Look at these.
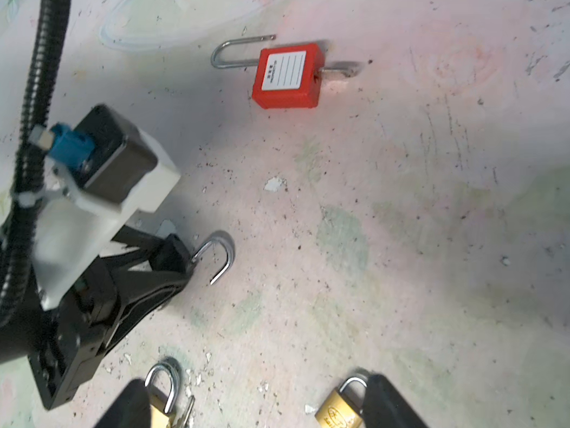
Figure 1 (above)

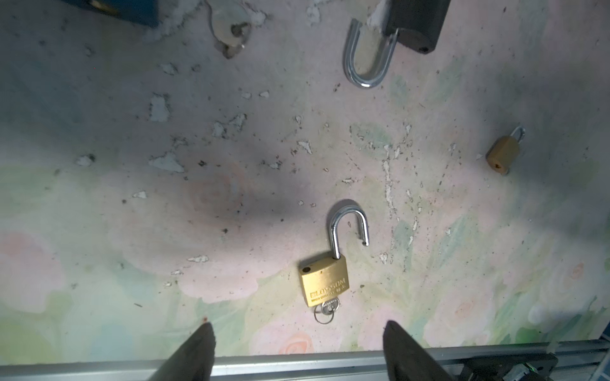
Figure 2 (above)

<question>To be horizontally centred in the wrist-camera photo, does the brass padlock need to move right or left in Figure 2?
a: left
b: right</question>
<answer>a</answer>
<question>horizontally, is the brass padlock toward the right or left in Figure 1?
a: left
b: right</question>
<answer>a</answer>
